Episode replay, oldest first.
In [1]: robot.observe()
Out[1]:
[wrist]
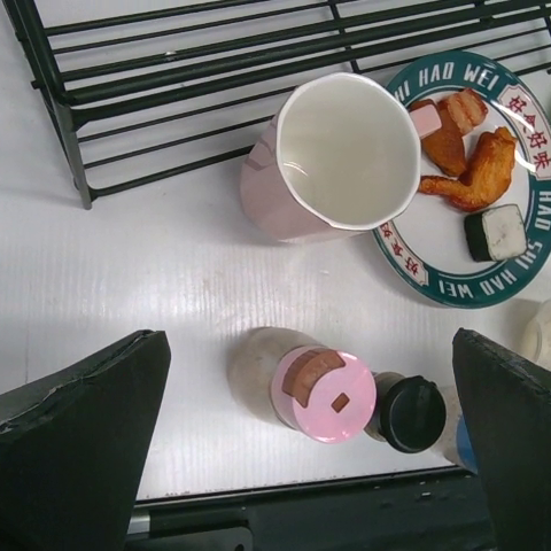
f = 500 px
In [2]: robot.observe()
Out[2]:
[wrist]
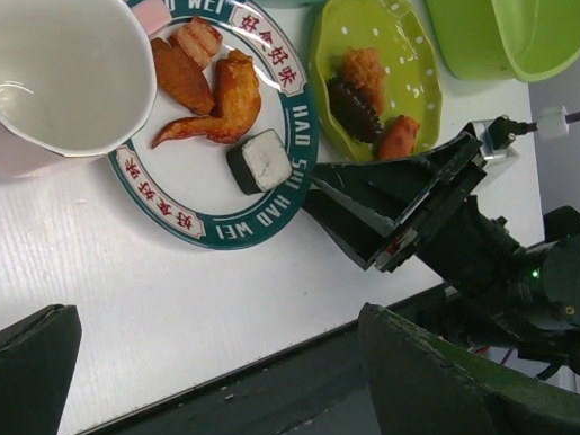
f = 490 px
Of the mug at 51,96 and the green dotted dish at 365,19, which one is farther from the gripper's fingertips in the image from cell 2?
the green dotted dish
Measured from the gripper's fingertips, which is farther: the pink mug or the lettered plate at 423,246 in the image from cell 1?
the lettered plate
